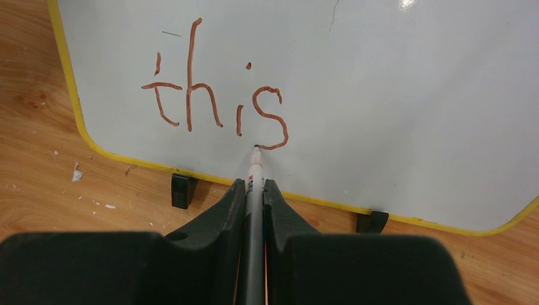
Relative to my gripper, is the board seen at (381, 90) on the left or the right?
right
Please say distance from gripper finger tip until the marker seen at (252, 290).
0.069 metres
The board seen at (381, 90): how far in front of the fingers, along the direction the hand points?
0.052 metres
